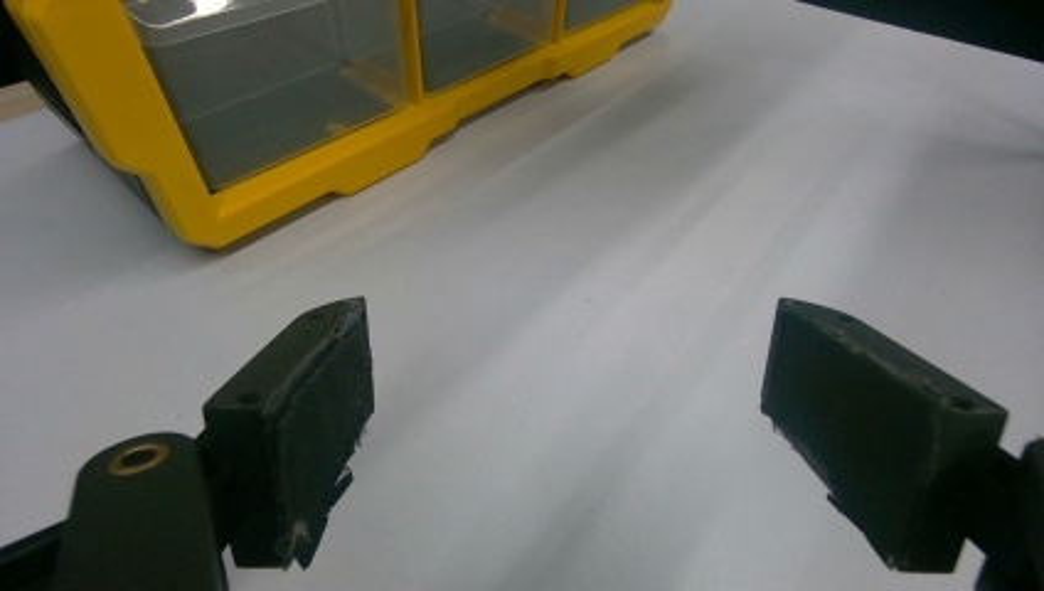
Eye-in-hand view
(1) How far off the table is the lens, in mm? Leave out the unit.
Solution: 182
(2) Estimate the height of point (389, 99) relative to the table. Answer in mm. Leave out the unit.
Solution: 34
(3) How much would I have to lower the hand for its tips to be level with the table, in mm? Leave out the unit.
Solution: 92
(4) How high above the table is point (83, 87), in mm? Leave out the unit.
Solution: 89
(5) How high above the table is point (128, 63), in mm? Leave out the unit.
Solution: 93
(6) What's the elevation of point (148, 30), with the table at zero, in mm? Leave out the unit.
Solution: 101
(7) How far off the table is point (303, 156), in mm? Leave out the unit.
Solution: 26
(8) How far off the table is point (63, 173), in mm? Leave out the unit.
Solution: 0
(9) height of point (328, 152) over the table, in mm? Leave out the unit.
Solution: 25
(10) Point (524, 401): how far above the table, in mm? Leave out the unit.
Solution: 0
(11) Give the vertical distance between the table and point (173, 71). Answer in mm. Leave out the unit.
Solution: 85
